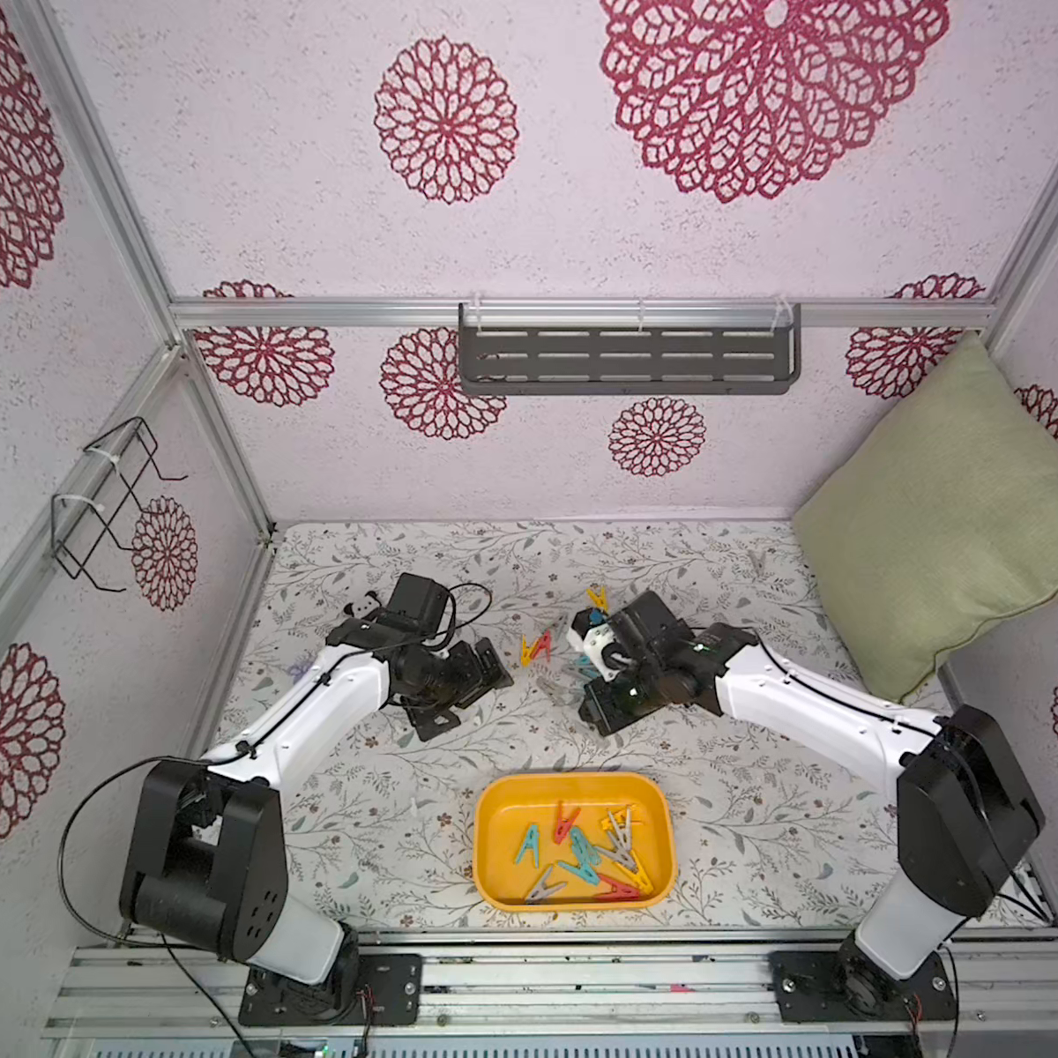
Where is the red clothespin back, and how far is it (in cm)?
(566, 822), 87.3 cm
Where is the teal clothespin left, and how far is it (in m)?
(532, 839), 0.854 m
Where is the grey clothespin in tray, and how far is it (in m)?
(538, 892), 0.816 m
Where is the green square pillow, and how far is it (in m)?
(960, 510), 0.873 m
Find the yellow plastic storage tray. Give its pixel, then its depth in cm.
(543, 842), 86.1 cm
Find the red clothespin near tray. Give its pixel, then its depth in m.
(617, 891), 0.818 m
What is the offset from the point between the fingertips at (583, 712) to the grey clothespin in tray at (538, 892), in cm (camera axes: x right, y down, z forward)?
-5.9, 21.5, -4.7
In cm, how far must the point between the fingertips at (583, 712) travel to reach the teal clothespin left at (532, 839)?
17.7
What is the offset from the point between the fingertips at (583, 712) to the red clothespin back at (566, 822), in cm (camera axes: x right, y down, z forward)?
-2.2, 14.8, 1.0
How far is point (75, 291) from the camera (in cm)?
78.6
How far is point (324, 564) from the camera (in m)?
1.189
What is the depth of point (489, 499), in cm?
125.5
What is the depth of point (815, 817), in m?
0.887
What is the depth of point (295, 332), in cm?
98.6
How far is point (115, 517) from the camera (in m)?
0.803
